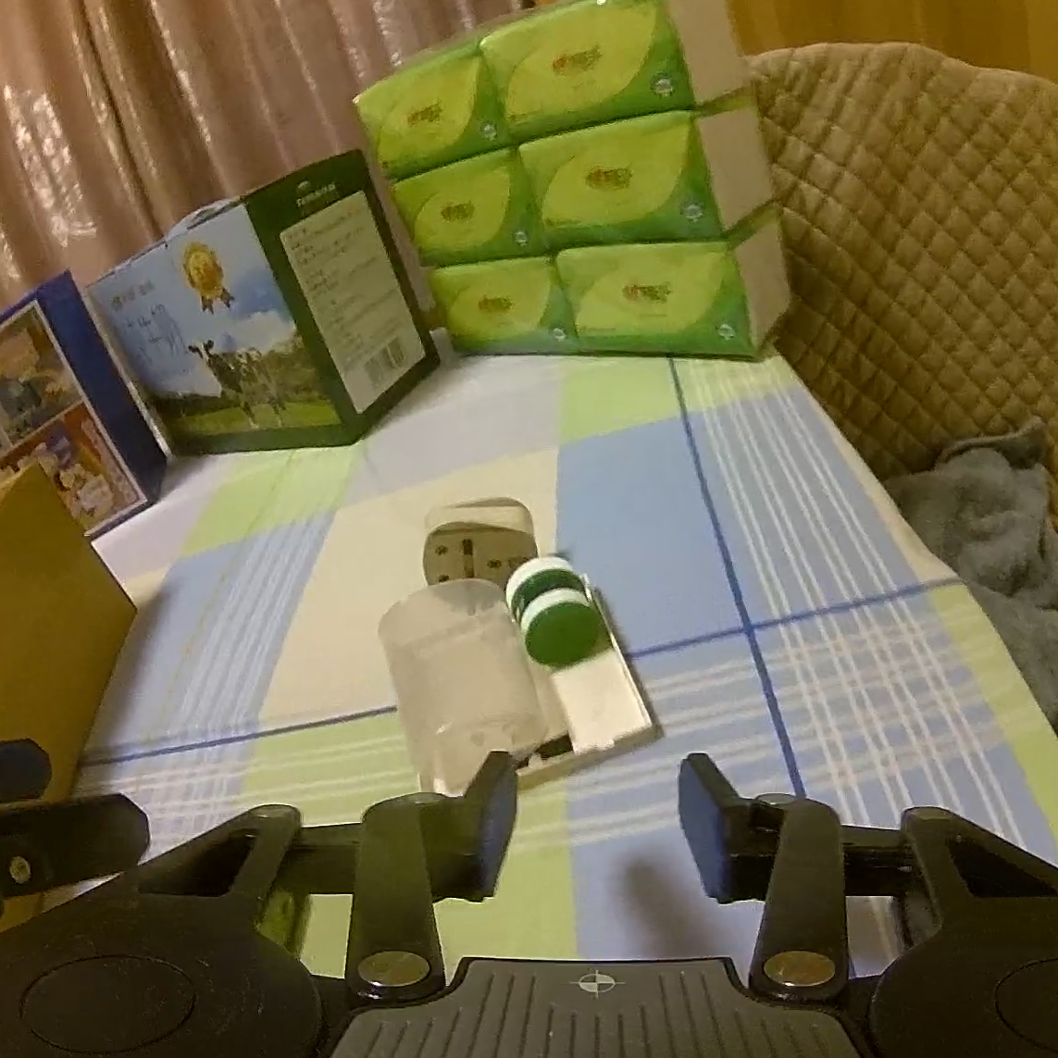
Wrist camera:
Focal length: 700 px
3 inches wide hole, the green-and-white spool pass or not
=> Yes.
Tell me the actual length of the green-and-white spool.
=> Around 1.7 inches.
